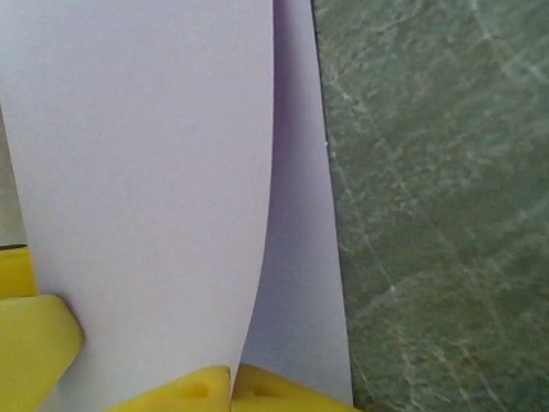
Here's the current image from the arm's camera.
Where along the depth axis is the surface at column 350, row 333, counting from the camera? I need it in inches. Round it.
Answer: 3in
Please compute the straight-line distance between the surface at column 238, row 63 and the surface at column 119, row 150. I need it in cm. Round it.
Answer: 4cm
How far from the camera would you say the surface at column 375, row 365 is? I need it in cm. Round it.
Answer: 8cm
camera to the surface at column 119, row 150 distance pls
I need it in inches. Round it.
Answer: 4in
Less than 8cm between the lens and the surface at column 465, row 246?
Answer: Yes
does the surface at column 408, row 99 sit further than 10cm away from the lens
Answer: No
